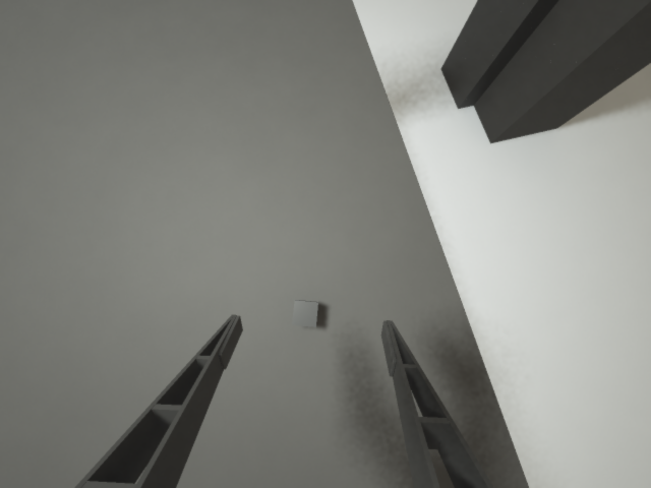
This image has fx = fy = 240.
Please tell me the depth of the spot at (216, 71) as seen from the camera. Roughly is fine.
354 mm.

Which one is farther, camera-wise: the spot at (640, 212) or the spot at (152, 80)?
The spot at (640, 212).

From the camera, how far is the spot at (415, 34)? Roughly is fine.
1246 mm.

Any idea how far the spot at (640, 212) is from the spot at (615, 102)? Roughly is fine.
572 mm.

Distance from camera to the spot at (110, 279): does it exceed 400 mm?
No.

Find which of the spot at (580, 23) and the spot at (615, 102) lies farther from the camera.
The spot at (615, 102).

